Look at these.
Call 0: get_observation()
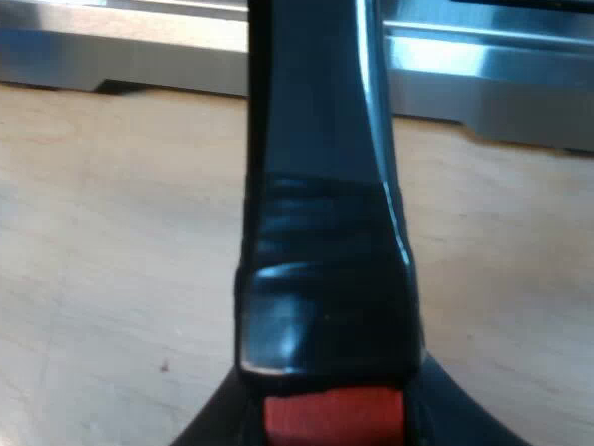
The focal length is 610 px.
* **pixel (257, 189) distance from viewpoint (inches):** 3
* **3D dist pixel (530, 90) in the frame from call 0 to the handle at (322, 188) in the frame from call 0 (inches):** 6
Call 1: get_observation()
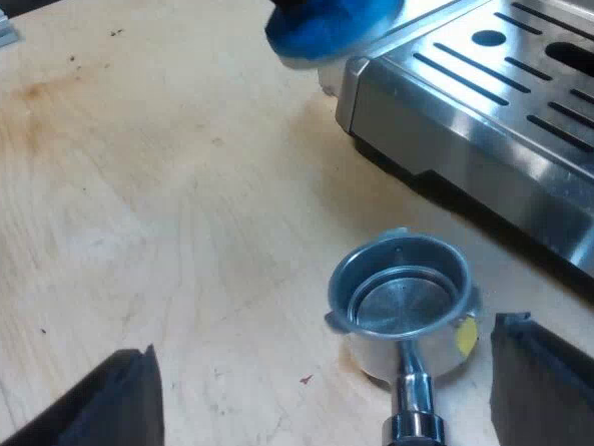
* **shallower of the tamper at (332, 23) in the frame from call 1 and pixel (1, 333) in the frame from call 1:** tamper at (332, 23) in the frame from call 1
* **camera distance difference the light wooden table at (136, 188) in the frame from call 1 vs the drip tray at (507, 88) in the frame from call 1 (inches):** 3
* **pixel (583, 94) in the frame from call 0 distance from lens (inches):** 9
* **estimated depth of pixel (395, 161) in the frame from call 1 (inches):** 13
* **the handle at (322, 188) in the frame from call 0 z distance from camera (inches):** 3
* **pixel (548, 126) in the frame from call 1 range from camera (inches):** 11
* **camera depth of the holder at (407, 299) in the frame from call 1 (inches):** 10
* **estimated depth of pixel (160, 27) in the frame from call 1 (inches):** 20
